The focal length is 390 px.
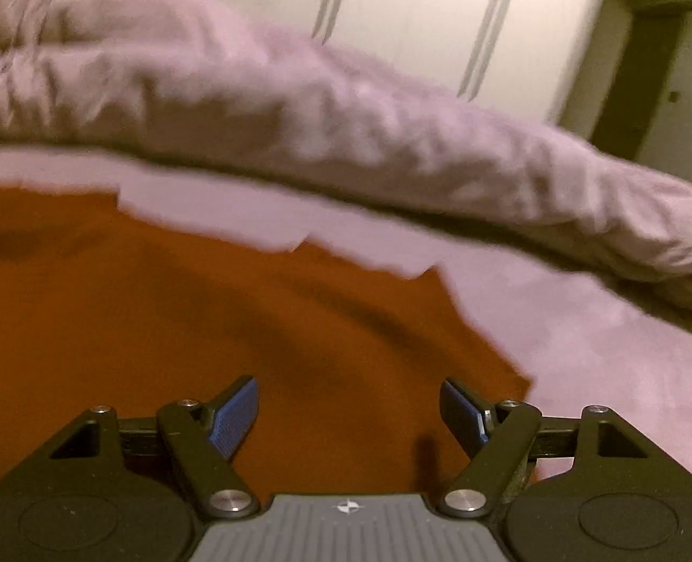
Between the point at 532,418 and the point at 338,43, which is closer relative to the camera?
the point at 532,418

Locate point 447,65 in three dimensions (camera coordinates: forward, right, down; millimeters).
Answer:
(1773, 517, -1100)

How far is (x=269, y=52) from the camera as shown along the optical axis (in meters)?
0.823

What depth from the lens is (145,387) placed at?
164mm

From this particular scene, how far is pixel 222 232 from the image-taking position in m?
0.318

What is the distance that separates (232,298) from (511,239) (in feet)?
1.165

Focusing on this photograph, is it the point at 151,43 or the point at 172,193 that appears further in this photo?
the point at 151,43

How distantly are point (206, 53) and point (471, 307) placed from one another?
42.0cm

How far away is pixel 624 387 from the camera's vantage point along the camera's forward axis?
0.261m

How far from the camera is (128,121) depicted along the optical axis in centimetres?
39.0

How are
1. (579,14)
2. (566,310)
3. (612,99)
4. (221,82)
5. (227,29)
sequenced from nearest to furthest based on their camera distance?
(566,310)
(221,82)
(227,29)
(579,14)
(612,99)

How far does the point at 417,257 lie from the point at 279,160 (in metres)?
0.179

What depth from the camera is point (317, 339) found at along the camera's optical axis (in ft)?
0.726

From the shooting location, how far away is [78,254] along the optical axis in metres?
0.231

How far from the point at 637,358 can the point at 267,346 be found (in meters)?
0.340

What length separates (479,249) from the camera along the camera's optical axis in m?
0.413

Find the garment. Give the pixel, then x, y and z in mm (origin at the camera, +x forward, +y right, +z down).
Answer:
(156, 314), at (207, -107, 18)

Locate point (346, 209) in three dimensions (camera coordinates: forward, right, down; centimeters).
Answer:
(41.4, 0.0, -7.5)
